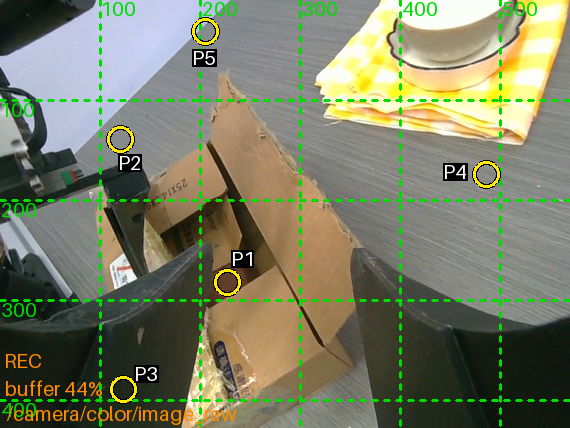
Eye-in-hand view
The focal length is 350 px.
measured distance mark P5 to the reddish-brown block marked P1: 586mm
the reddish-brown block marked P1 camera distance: 315mm
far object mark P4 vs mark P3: Mark P4
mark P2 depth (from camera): 605mm
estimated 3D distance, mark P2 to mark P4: 561mm
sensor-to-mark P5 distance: 699mm
